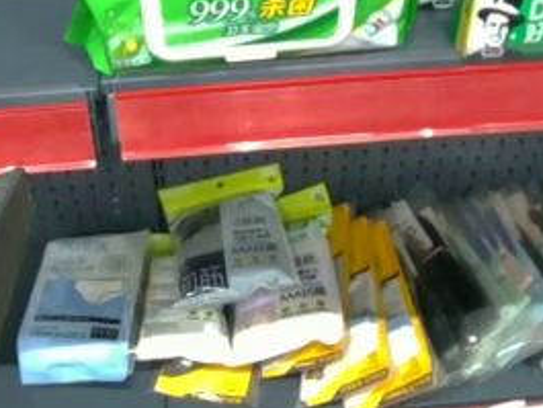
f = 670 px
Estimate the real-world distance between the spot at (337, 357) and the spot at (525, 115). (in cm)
34.3 cm

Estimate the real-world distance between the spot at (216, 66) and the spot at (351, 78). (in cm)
7.6 cm

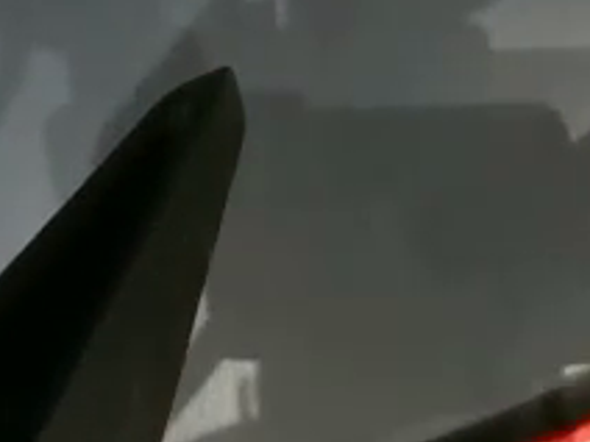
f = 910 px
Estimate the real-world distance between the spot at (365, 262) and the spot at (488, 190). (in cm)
2.4 cm

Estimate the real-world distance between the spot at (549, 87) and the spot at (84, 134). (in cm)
7.7 cm

